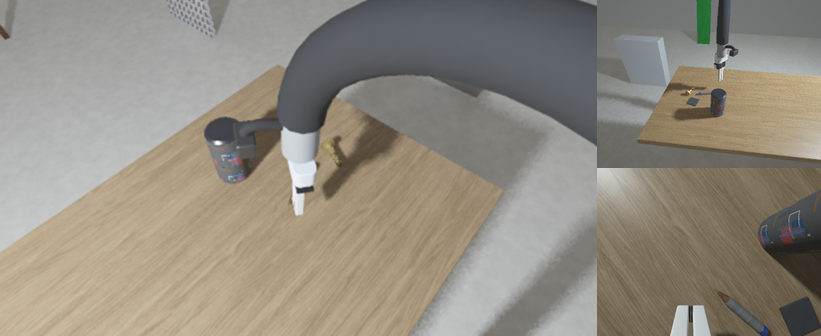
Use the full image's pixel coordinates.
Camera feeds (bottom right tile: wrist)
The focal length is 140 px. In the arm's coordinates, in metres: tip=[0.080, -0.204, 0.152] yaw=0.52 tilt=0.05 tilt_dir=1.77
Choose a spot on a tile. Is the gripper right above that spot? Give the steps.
Tile: pixel (800, 317)
Where the gripper would land: (690, 296)
Error right in the picture ~ 0.175 m
Error up in the picture ~ -0.033 m
Picture right, in the arm's axes = (cos(yaw), sin(yaw)) = (cos(0.52), sin(0.52)) = (0.868, 0.497)
Picture up, in the arm's axes = (-sin(yaw), cos(yaw)) = (-0.497, 0.868)
Move = error right * picture right + error up * picture up = 0.175 * (0.868, 0.497) + (-0.033) * (-0.497, 0.868) = (0.168, 0.058) m
Target = tip + move = (0.080, -0.204) + (0.168, 0.058) = (0.248, -0.146) m
Length of the move = sqrt(0.168**2 + 0.058**2) = 0.178 m
Lined up (within 0.02 m)? 0.178 >= 0.02, so no
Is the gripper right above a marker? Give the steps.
Marker: pixel (743, 313)
Where the gripper would land: (690, 296)
Error right in the picture ~ 0.080 m
Error up in the picture ~ -0.023 m
Picture right, in the arm's axes = (cos(yaw), sin(yaw)) = (cos(0.52), sin(0.52)) = (0.868, 0.497)
Picture up, in the arm's axes = (-sin(yaw), cos(yaw)) = (-0.497, 0.868)
Move = error right * picture right + error up * picture up = 0.080 * (0.868, 0.497) + (-0.023) * (-0.497, 0.868) = (0.081, 0.020) m
Target = tip + move = (0.080, -0.204) + (0.081, 0.020) = (0.161, -0.184) m
Length of the move = sqrt(0.081**2 + 0.020**2) = 0.083 m
Lined up (within 0.02 m)? 0.083 >= 0.02, so no
